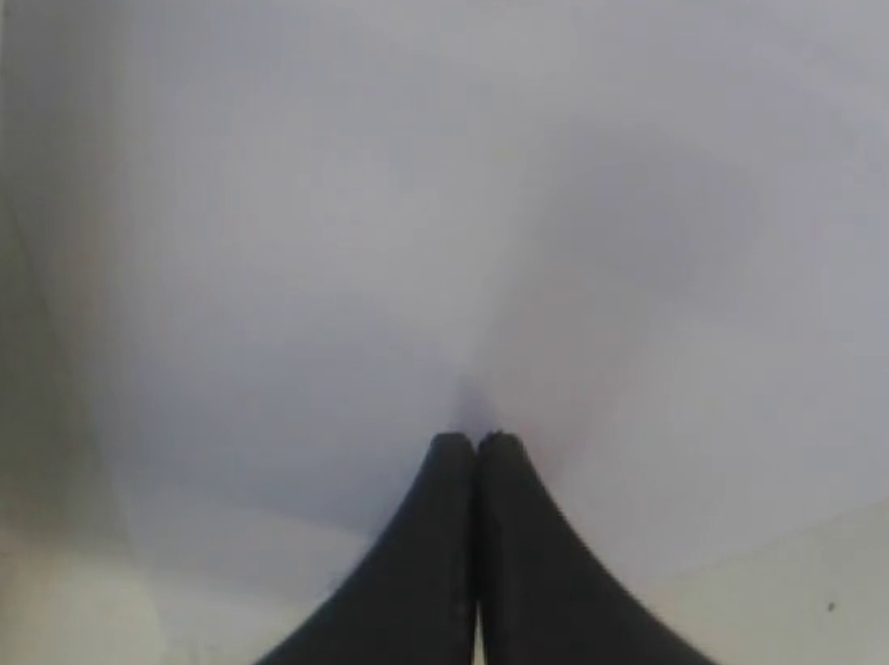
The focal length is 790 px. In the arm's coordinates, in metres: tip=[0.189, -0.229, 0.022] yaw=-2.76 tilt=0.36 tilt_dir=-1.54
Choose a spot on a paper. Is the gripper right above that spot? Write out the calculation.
Paper: at (436, 172)
Going straight down, the gripper lands at: (469, 485)
Offset right in the image ≈ -0.005 m
Offset up in the image ≈ 0.048 m
Image right, in the arm's axes = (cos(yaw), sin(yaw)) = (cos(-2.76), sin(-2.76)) = (-0.928, -0.372)
Image up, in the arm's axes = (-sin(yaw), cos(yaw)) = (0.372, -0.928)
Move = offset right · image right + offset up · image up = -0.005 · (-0.928, -0.372) + 0.048 · (0.372, -0.928) = (0.022, -0.043) m
Goal = tip + move = (0.189, -0.229) + (0.022, -0.043) = (0.211, -0.272) m
Length of the move = √(0.022² + (-0.043)²) = 0.048 m
Lined up (within 0.02 m)? 0.048 ≥ 0.02, so no
